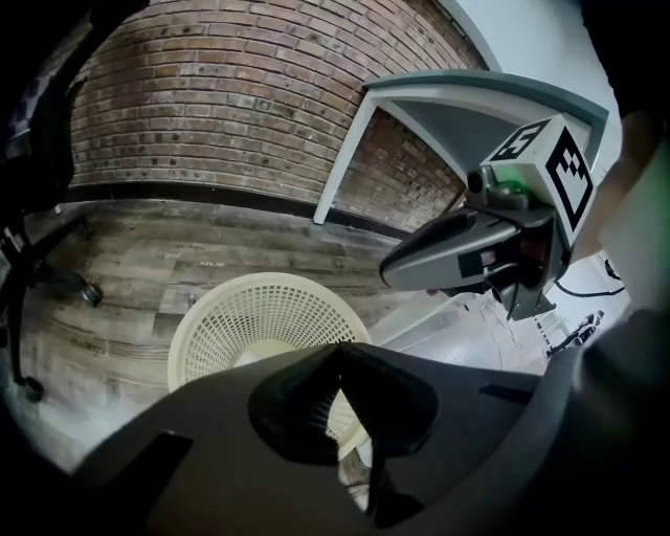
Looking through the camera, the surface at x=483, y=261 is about 8.4 cm away.
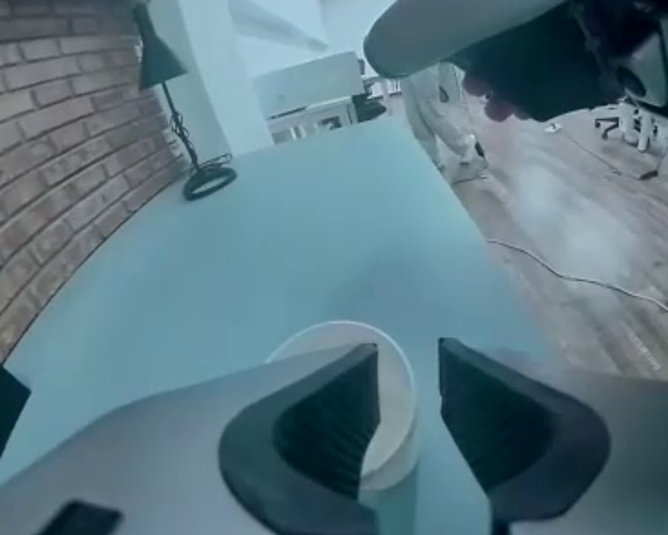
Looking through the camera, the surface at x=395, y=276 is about 26.8 cm away.
